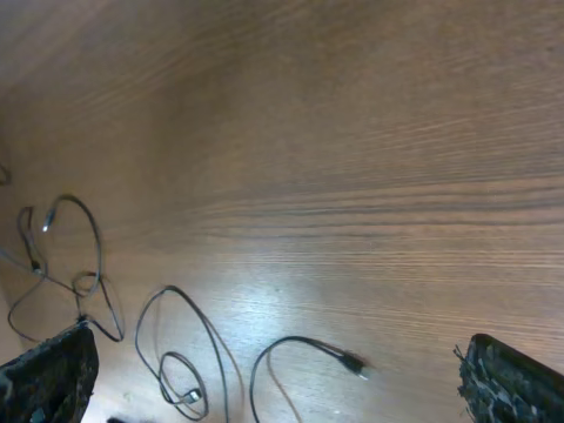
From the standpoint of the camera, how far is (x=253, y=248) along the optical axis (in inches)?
14.67

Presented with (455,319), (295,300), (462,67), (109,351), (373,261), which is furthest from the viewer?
(109,351)

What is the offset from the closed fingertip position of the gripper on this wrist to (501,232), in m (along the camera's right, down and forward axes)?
(0.139, -0.022, 0.145)

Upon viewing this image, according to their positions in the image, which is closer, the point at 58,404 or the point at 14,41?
the point at 58,404

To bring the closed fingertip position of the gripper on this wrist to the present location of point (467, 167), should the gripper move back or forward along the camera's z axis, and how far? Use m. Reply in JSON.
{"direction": "forward", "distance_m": 0.148}

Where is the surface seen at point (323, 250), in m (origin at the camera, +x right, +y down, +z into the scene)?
(0.036, 0.033, 0.325)

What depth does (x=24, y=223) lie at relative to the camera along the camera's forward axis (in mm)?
708

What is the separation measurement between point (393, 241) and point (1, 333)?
982mm

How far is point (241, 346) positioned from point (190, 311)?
0.081 meters

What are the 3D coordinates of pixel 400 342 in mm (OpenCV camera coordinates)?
(94, 105, 303)

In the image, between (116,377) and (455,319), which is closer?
(455,319)

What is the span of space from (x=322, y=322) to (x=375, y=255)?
8.9 cm

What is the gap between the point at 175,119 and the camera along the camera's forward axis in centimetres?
39.3

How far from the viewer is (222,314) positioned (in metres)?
0.427

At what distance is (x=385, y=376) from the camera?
12.55 inches

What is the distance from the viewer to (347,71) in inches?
10.78

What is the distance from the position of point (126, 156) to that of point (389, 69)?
334 millimetres

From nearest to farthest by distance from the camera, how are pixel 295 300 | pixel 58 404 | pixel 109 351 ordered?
pixel 58 404 → pixel 295 300 → pixel 109 351

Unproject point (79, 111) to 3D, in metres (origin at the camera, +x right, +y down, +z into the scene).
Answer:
(-0.266, -0.132, 0.500)

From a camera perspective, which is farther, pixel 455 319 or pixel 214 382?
pixel 214 382

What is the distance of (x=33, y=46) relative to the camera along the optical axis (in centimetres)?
53.0

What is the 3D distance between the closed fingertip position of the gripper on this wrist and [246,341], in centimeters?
34.0

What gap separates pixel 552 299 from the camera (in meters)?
0.232

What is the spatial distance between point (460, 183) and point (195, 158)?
0.252m

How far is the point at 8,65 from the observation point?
591mm

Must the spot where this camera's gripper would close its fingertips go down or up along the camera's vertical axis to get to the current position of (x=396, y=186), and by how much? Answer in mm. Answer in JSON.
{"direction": "up", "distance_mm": 53}

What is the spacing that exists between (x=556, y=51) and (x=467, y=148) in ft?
0.221
